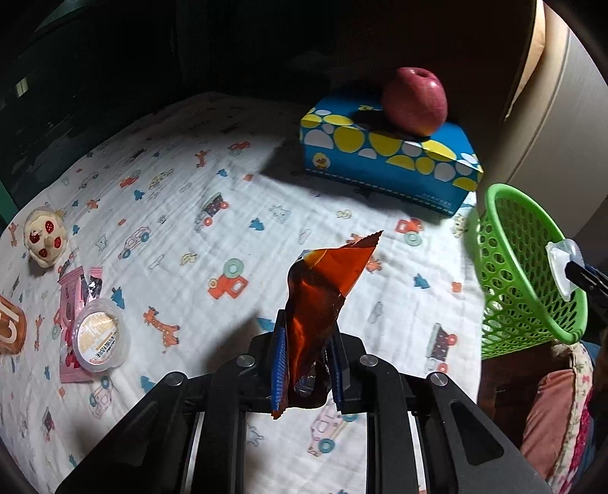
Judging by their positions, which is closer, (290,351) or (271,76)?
(290,351)

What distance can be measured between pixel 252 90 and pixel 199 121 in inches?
8.00

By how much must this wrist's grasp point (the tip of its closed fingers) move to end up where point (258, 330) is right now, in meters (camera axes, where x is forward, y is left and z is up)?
(0.058, 0.038, -0.026)

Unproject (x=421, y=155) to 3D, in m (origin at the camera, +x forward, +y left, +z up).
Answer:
(0.215, -0.130, 0.114)

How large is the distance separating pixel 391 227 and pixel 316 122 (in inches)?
5.83

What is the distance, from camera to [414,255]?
0.231 metres

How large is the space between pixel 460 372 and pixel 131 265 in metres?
0.358

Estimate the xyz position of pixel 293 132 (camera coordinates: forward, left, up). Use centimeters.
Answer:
(37.4, 1.8, 22.4)

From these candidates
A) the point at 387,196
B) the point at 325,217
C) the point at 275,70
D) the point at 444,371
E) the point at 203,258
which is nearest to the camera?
the point at 444,371

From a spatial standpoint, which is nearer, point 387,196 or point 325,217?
point 325,217

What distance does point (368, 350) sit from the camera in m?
0.179

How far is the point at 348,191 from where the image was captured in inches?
11.27

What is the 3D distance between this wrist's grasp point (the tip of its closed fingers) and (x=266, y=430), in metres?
0.101

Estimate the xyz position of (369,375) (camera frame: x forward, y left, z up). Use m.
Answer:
(0.069, -0.022, -0.039)

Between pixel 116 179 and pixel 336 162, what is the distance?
0.378m

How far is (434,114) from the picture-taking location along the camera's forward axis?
0.186 meters

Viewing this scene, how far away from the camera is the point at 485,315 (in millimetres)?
235

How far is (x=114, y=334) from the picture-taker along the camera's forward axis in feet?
0.497

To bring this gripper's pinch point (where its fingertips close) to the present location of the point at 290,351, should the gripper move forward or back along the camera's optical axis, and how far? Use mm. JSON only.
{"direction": "back", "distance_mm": 35}

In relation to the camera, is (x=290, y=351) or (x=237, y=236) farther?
(x=237, y=236)

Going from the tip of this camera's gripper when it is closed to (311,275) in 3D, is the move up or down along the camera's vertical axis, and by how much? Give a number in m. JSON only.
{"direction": "up", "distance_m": 0.027}

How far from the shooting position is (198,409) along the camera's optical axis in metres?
0.060

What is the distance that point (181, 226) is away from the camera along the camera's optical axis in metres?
0.247

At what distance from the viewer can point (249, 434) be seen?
0.455ft

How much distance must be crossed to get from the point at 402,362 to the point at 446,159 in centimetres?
21.3

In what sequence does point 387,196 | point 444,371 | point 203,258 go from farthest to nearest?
1. point 387,196
2. point 203,258
3. point 444,371

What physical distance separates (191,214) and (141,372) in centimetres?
18.6
